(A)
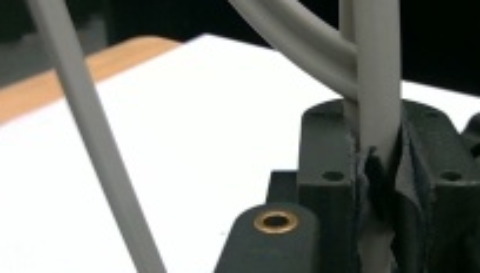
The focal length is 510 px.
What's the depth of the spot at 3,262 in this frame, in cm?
31.1 cm
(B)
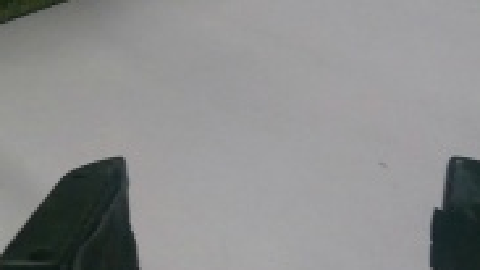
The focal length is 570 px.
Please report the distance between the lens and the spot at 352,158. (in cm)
25.2 cm
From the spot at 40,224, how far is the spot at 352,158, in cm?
18.8 cm
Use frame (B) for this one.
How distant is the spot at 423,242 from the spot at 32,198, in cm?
15.7 cm
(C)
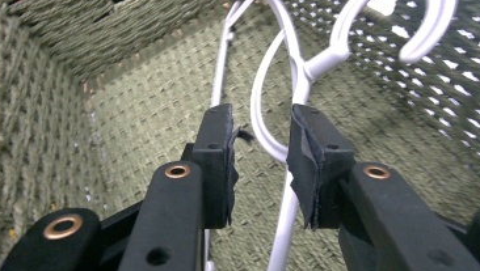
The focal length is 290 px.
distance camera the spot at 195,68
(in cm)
31.9 cm
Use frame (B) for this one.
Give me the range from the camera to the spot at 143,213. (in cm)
22.7 cm
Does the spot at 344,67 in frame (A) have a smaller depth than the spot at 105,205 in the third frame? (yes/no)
yes
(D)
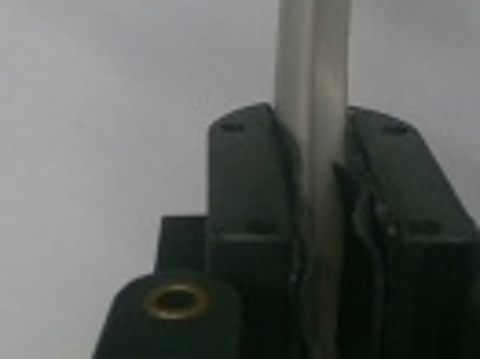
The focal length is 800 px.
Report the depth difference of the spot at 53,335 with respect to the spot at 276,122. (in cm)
5.9 cm
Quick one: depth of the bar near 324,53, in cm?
9.5 cm
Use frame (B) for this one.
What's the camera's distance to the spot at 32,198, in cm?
23.4 cm
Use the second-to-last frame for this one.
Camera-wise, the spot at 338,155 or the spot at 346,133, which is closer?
the spot at 338,155
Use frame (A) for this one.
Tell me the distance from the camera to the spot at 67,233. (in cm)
32.9 cm
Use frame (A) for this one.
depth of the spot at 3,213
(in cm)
35.1 cm
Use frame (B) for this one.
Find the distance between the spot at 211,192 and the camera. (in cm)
23.6 cm
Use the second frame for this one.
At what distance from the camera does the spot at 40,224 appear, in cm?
8.0 cm
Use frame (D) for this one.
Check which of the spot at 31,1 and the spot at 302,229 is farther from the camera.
the spot at 31,1
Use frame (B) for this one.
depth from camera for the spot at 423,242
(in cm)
21.3 cm
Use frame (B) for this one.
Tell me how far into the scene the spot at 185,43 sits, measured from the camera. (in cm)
33.5 cm
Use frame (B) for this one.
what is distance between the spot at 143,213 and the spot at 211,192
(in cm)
2.9 cm
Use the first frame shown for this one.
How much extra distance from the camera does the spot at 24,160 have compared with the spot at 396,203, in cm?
31.3 cm
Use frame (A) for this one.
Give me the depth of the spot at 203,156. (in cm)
40.1 cm
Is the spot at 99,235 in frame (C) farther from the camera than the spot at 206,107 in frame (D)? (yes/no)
no
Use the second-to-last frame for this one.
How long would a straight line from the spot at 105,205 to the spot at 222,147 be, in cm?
20.8 cm
